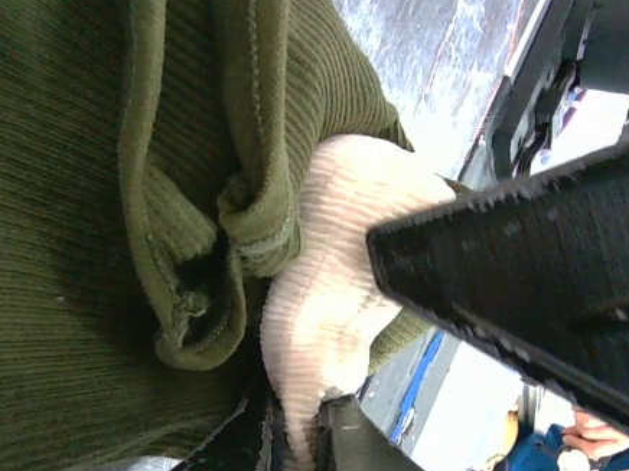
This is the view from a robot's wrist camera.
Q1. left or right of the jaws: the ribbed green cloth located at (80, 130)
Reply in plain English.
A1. Relative to my fingers, the ribbed green cloth located at (80, 130) is on my left.

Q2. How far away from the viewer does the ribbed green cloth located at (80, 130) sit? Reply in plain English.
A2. From where the picture was taken, the ribbed green cloth located at (80, 130) is about 7.7 cm away.

